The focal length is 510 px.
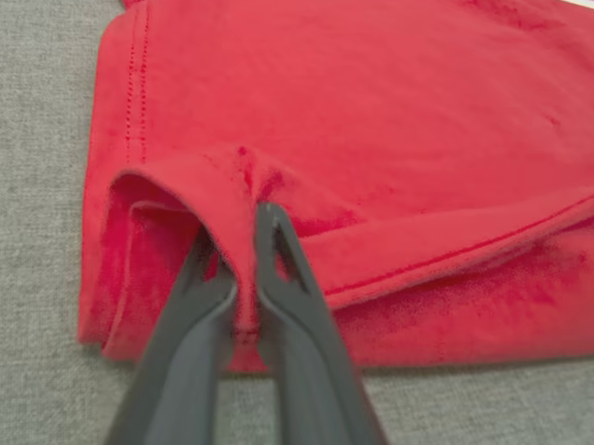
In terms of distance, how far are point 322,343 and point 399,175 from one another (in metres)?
0.12

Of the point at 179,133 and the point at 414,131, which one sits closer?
the point at 179,133

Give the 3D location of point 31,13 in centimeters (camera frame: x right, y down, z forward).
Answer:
(-11.1, -8.8, 19.5)

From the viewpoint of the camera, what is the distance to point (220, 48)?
0.684 ft

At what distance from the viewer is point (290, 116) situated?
0.19 metres

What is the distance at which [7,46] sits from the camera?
0.18m

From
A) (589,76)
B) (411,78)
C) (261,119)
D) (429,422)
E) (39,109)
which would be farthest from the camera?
(589,76)

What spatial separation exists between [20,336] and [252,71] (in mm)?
135

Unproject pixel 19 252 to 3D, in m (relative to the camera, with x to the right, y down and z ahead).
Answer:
(-0.073, 0.008, 0.126)

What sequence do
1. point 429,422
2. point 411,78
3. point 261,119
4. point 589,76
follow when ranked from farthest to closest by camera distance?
point 589,76
point 411,78
point 261,119
point 429,422

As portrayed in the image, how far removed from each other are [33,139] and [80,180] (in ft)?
0.08

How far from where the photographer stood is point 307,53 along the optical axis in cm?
22.4

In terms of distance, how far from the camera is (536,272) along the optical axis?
162mm

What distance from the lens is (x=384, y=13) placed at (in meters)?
0.27

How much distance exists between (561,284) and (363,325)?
67mm

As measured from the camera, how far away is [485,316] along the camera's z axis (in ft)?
0.49

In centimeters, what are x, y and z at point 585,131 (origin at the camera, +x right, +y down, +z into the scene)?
(12.5, -4.0, 23.5)

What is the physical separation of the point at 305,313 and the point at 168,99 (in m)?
0.12

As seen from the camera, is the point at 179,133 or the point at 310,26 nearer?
the point at 179,133

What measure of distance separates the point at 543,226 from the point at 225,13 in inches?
6.24

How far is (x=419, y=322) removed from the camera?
141 mm

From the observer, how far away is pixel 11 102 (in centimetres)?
15.8

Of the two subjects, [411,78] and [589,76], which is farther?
[589,76]
